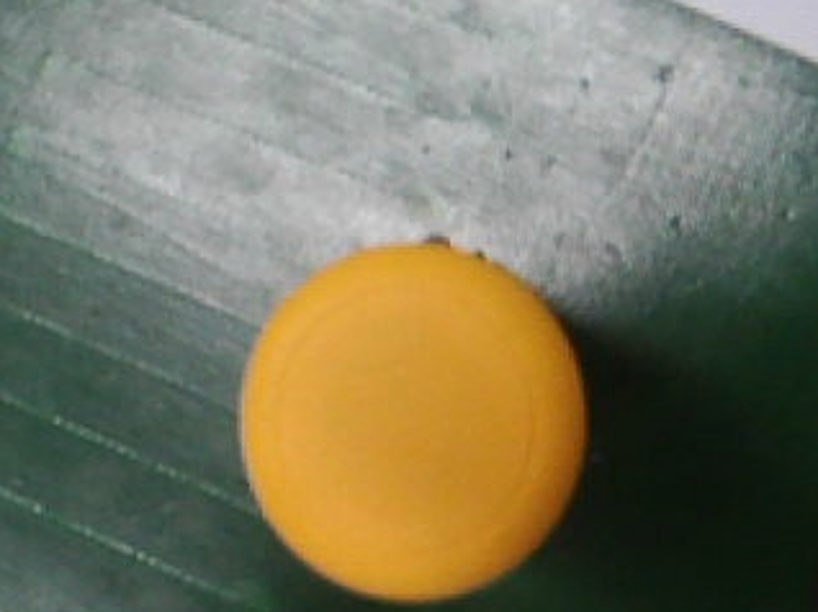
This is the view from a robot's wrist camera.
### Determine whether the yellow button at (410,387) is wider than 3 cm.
Yes.

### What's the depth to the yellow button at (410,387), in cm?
~14.3 cm.

